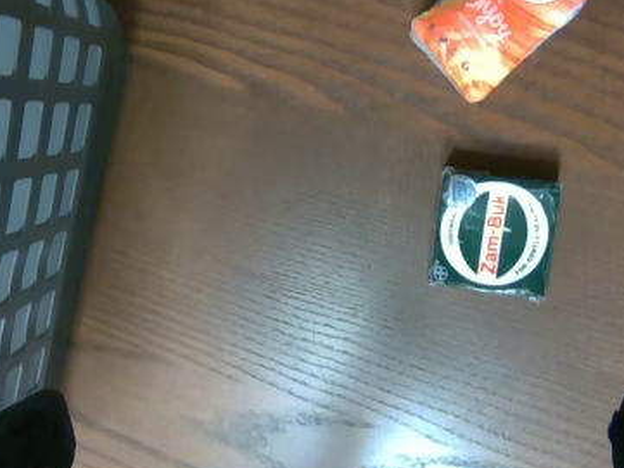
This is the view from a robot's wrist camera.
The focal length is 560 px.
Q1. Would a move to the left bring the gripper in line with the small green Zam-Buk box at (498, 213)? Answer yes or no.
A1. no

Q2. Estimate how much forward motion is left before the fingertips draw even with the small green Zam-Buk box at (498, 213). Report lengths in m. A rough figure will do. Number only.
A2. 0.20

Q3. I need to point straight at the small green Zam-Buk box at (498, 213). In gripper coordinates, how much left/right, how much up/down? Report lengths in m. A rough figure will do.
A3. right: 0.08 and down: 0.05

